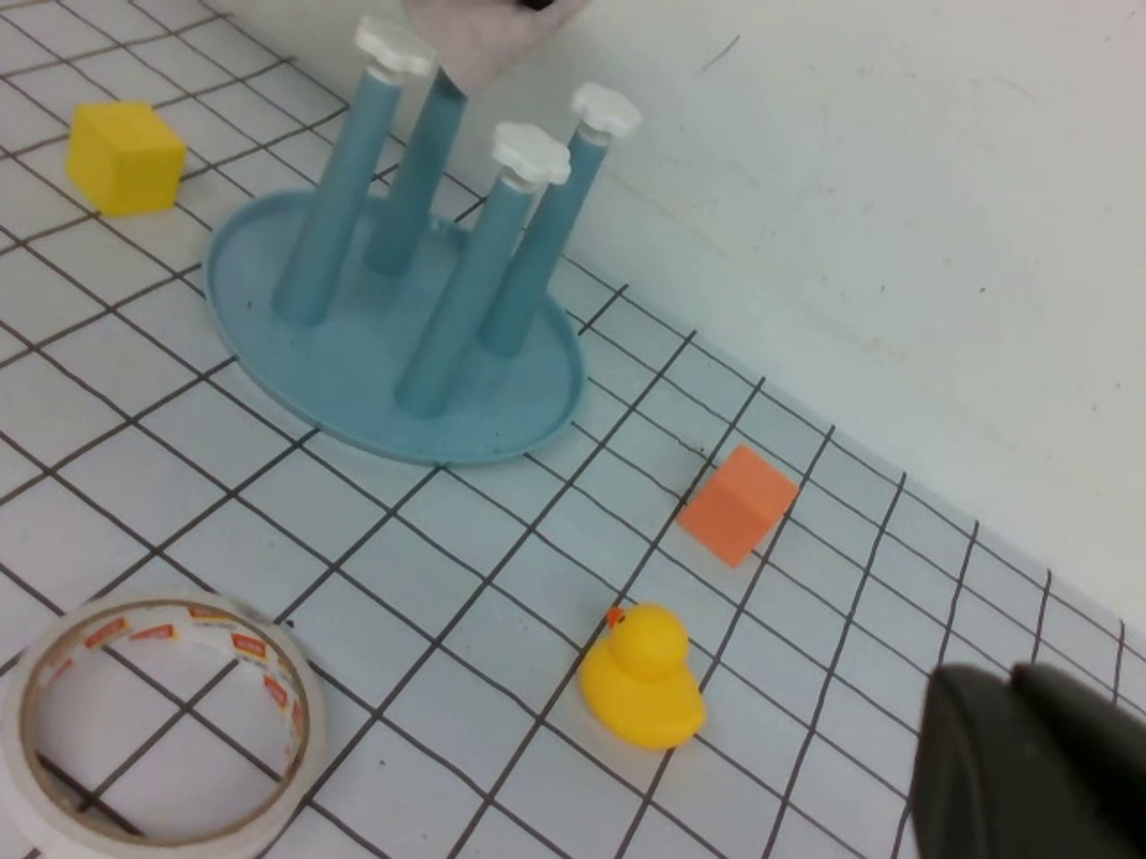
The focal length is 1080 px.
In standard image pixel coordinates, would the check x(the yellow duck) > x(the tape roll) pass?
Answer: yes
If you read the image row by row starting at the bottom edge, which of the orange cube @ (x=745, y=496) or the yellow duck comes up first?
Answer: the yellow duck
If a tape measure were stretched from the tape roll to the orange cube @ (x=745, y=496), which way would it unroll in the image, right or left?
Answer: right
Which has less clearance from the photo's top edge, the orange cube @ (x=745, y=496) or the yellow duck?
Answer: the orange cube
